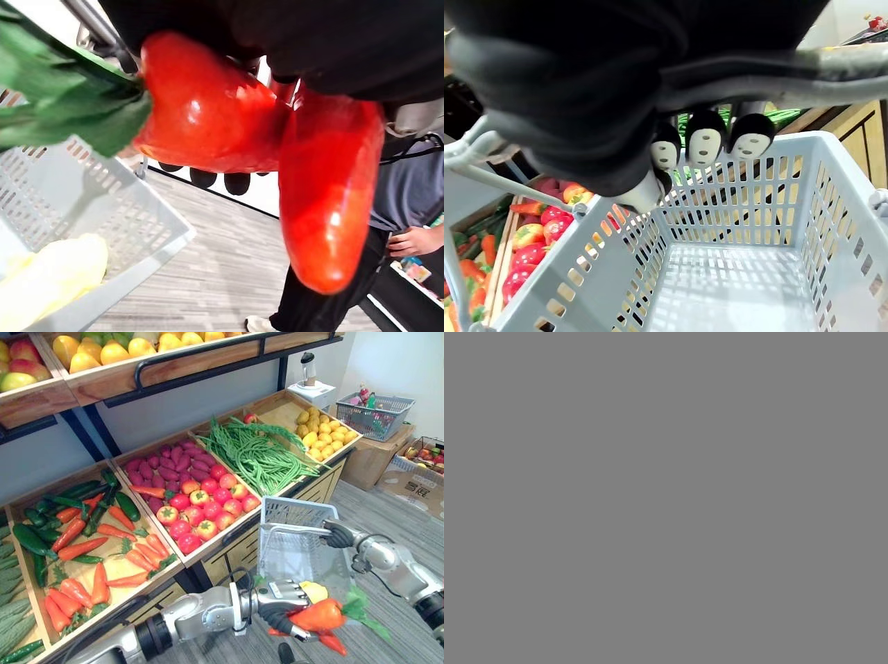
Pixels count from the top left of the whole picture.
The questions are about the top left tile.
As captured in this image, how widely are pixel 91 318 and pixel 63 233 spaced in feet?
0.631

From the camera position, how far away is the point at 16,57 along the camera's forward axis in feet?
0.172

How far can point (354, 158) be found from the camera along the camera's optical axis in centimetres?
7.4

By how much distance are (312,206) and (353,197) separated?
0.55 inches

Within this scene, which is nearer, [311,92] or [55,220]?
[311,92]

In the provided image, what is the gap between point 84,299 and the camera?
142 mm

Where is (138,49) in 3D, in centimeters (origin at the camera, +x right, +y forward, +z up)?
(-3.3, 7.7, 4.5)

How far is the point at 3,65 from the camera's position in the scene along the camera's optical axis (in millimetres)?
52

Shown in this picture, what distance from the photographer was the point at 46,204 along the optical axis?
29.1 cm

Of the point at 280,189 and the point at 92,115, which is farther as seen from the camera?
the point at 280,189

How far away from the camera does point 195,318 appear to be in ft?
3.046

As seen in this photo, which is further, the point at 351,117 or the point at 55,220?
the point at 55,220

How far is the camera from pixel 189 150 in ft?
0.250

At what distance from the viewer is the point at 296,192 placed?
0.080 meters

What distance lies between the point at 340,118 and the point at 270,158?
0.034 m

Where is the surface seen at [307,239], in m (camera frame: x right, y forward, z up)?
(0.028, 0.073, -0.023)

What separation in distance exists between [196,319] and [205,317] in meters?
0.051
